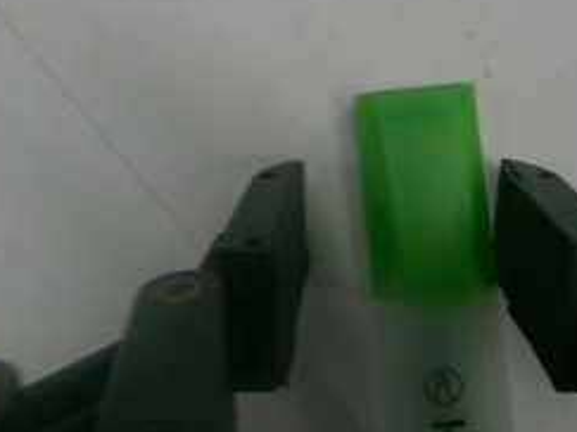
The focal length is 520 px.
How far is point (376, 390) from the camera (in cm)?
11.2
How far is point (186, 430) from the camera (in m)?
0.048
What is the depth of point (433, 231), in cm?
9.4
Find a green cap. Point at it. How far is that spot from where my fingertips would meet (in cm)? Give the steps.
Where the fingertips would meet: at (395, 212), depth ≈ 11.2 cm
Green cap: at (416, 122), depth ≈ 9.5 cm
Ahead = object depth − fingertip depth = 9.5 − 11.2 = -1.7 cm
Right of the fingertips ≈ 0.3 cm
Down from the fingertips ≈ -1.8 cm
Distance = √(ahead² + right² + down²) = √((-1.7)² + 0.3² + (-1.8)²) = 2.5 cm
